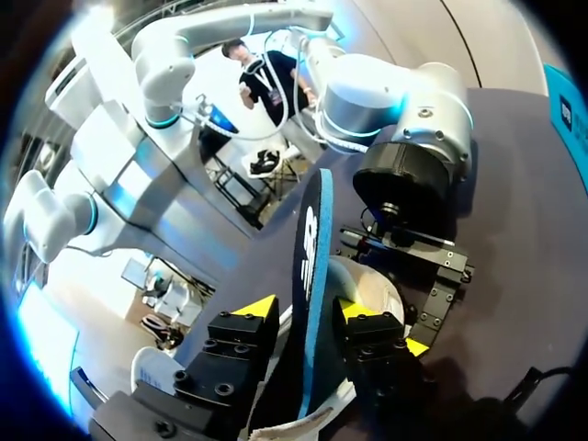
For this photo, is the point at (x=352, y=314) or the point at (x=256, y=143) closer to the camera?
point at (x=352, y=314)
Estimate depth: the point at (x=457, y=251). Give it in centimeters.
11
Which is closest to the camera between the point at (x=362, y=206) and the point at (x=206, y=76)?
point at (x=362, y=206)
What's the distance from my viewpoint to the point at (x=409, y=324) in centimeters?
14
